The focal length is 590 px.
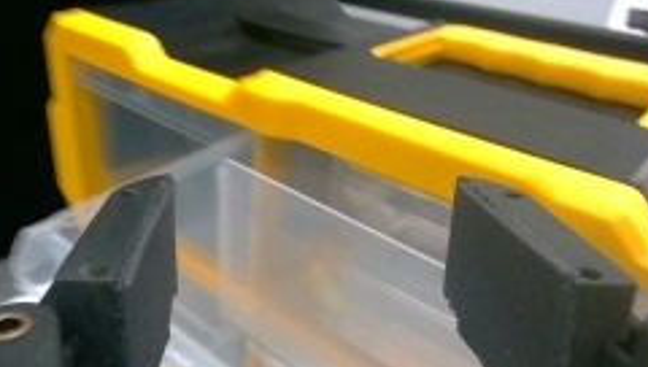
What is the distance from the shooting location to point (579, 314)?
7.5cm

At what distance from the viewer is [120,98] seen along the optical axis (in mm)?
256

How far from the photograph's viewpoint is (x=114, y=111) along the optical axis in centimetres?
28.6

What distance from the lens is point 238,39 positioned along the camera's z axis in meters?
0.276

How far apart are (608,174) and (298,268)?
0.100 meters

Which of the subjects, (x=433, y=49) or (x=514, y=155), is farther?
(x=433, y=49)

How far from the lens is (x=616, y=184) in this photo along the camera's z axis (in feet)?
0.510

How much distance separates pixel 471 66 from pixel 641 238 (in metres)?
0.159

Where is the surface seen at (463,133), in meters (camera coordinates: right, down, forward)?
(0.040, -0.015, 0.180)

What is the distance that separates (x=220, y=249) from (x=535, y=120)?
119 millimetres

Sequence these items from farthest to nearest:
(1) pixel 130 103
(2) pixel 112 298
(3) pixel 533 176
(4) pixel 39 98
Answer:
1. (4) pixel 39 98
2. (1) pixel 130 103
3. (3) pixel 533 176
4. (2) pixel 112 298

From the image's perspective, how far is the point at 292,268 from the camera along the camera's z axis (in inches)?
8.18

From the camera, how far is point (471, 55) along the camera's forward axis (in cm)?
28.7

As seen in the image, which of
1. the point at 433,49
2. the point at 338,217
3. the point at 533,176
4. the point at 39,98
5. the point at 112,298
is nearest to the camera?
the point at 112,298

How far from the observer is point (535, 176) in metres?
0.158

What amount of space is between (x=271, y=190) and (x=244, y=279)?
4.9 cm

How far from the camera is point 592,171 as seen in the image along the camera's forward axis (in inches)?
6.36

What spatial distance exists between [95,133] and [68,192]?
0.144ft

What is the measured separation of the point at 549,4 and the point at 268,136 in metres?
1.498

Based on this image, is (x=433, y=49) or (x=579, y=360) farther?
(x=433, y=49)

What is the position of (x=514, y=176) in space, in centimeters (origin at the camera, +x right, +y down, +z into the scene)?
(5.0, -0.2, 16.1)

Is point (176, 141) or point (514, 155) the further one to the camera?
point (176, 141)

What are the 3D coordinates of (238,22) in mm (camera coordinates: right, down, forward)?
(-42, -79, 286)
